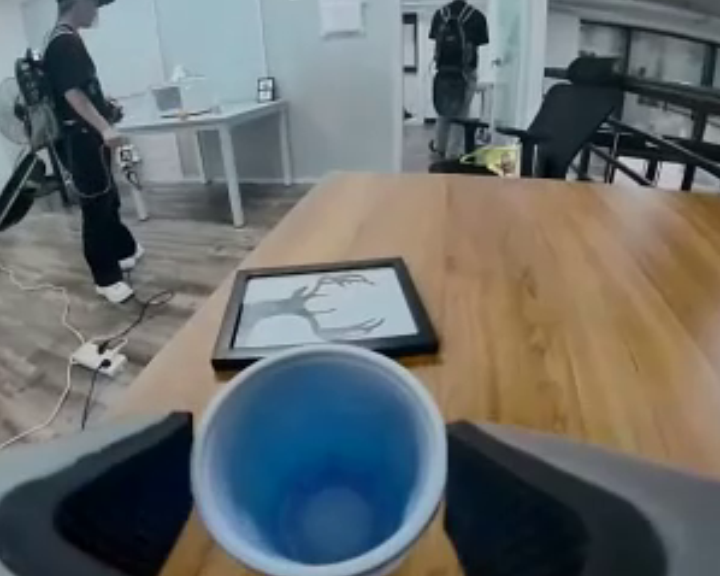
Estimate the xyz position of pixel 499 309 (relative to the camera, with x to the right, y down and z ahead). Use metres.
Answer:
(0.148, 0.024, 0.382)

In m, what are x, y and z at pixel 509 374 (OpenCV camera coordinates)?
(0.129, 0.076, 0.310)

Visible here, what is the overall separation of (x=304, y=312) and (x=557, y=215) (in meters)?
0.452

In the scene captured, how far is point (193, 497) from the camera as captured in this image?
0.287ft

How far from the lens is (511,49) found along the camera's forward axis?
2559 mm

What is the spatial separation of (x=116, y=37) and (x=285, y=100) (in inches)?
79.68

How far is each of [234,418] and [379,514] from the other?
5.6cm

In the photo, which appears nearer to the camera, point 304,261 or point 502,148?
point 304,261

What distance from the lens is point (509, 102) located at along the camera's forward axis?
2.754 m

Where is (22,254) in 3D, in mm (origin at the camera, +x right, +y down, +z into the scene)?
(-2590, -190, 2109)

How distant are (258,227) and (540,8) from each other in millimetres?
2590

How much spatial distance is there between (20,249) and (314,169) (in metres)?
2.630

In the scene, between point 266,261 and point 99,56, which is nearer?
point 266,261

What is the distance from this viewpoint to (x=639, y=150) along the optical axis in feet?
14.631

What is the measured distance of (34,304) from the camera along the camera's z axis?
5.227ft

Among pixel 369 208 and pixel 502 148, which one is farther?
pixel 502 148

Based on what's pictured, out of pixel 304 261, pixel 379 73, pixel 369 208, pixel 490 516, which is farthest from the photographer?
pixel 379 73

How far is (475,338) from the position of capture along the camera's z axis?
0.348 metres

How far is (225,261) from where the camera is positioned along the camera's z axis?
6.697 ft

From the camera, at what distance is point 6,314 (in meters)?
1.505

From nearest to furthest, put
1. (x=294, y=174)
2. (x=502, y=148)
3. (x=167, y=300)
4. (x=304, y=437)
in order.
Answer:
(x=304, y=437) < (x=167, y=300) < (x=502, y=148) < (x=294, y=174)

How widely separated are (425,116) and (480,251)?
481.5 centimetres

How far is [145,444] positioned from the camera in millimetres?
67
